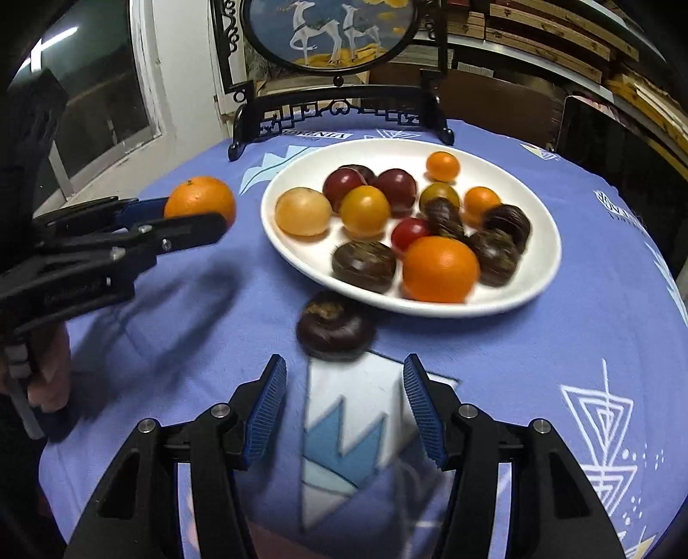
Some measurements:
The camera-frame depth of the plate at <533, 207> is 19.6 centimetres.
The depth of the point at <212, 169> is 35.9 centimetres.
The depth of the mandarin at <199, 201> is 12.2 centimetres.
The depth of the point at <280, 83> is 105.6 centimetres.
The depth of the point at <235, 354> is 14.8 centimetres.
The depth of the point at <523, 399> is 11.9 centimetres.
